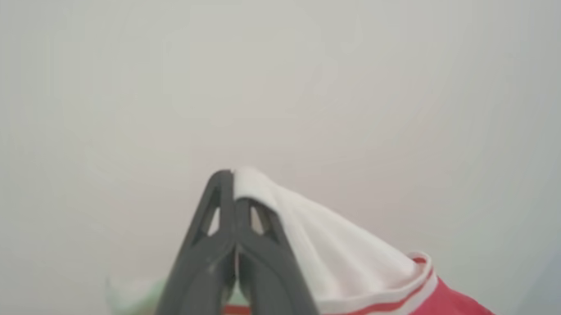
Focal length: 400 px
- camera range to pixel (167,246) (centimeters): 26.5
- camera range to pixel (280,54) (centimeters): 25.8
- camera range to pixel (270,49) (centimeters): 25.3
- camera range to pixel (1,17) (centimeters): 17.6
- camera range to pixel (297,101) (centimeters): 27.6
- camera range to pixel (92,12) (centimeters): 19.5
